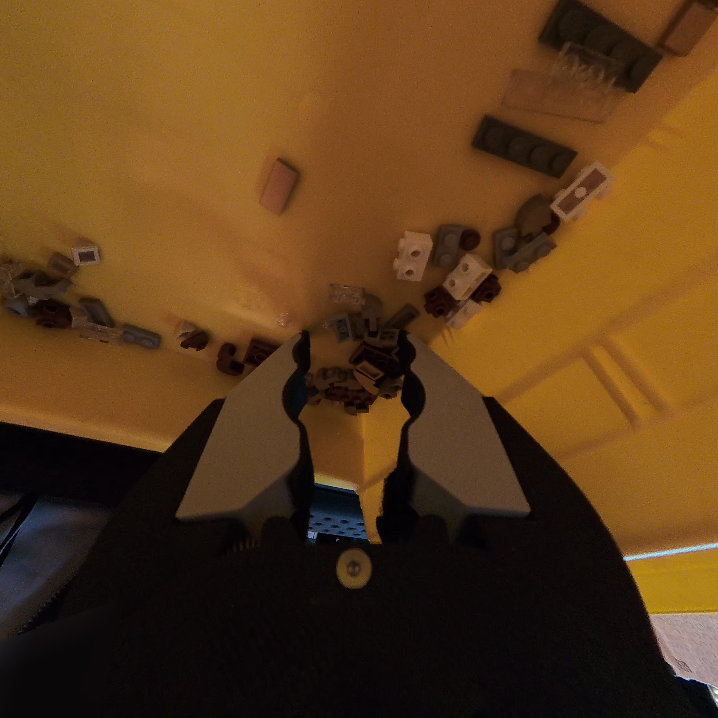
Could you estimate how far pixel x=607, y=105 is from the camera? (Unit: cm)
8.5 centimeters
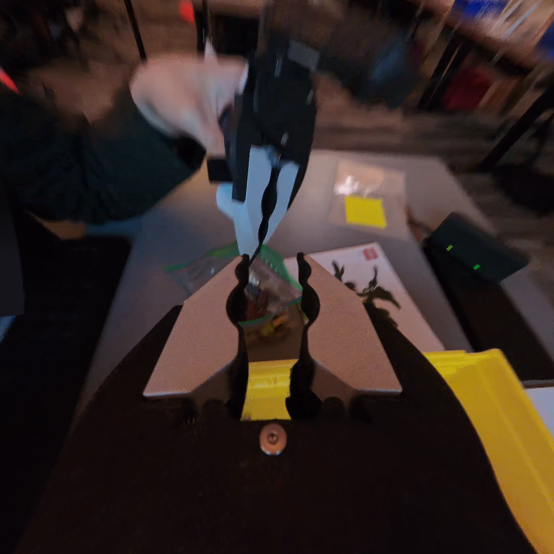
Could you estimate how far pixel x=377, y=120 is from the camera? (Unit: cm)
228.3 centimeters
